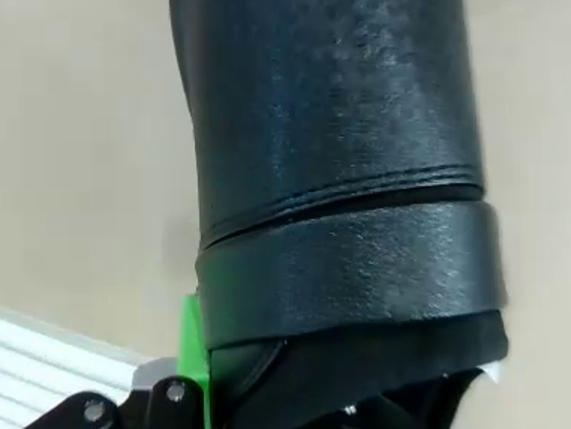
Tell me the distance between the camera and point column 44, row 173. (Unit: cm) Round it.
Roughly 28 cm.
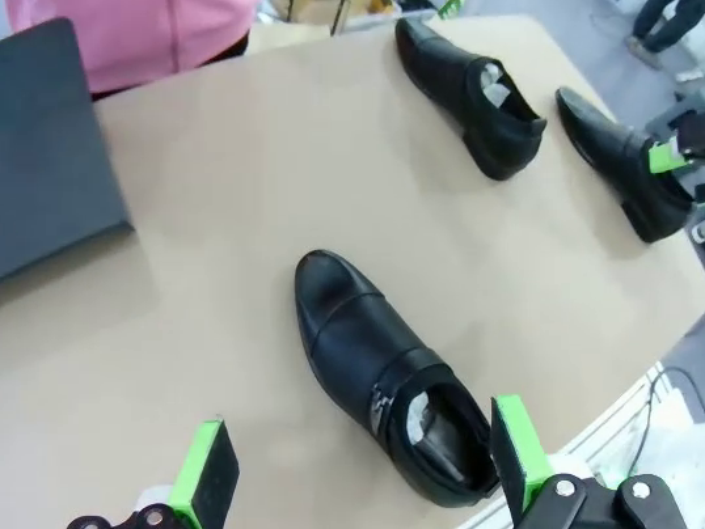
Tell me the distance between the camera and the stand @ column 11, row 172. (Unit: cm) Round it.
Roughly 36 cm.
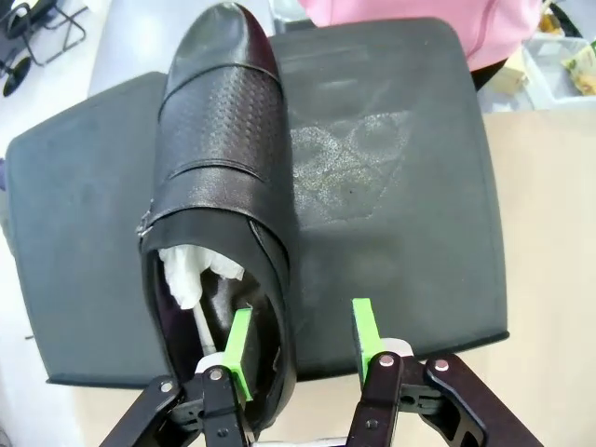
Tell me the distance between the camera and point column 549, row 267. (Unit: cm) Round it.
Roughly 28 cm.
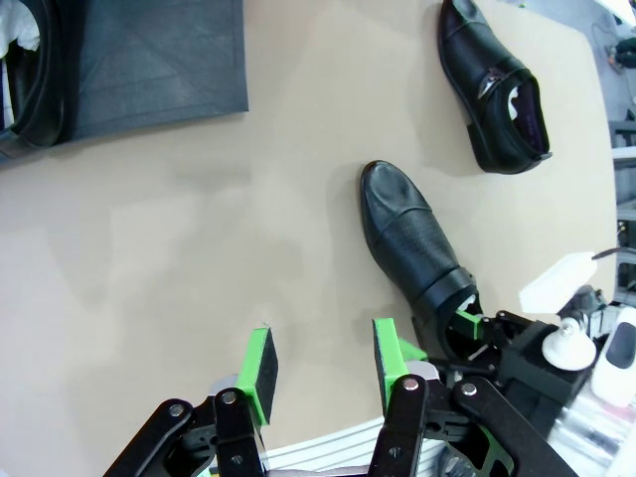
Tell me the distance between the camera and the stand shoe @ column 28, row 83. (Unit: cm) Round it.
Roughly 17 cm.
